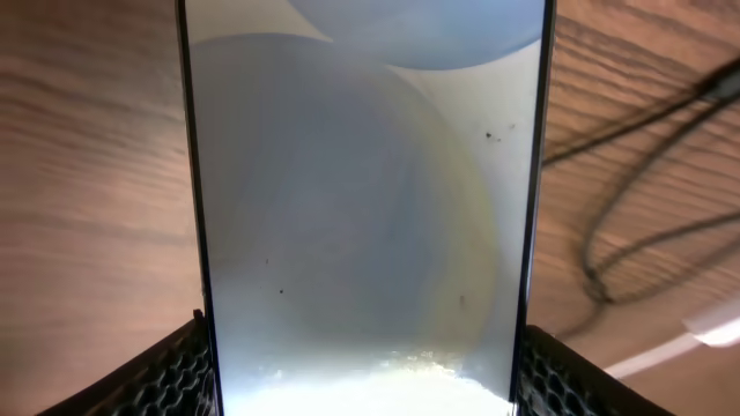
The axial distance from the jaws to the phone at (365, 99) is 0.6 centimeters.
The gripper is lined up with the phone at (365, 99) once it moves 0.0 centimeters to the left and 5.9 centimeters up.
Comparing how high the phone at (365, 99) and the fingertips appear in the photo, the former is higher.
